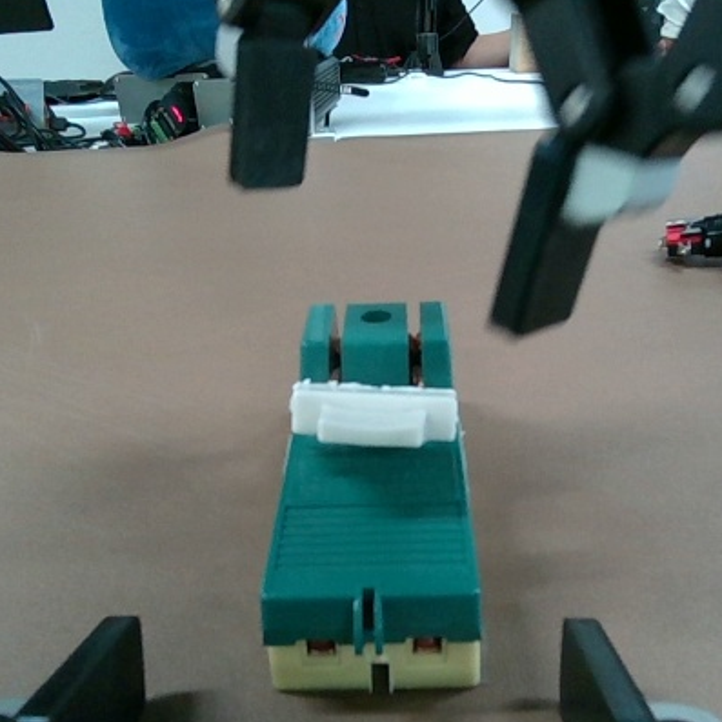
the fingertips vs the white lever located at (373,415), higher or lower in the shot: lower
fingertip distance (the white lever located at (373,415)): 6 centimeters
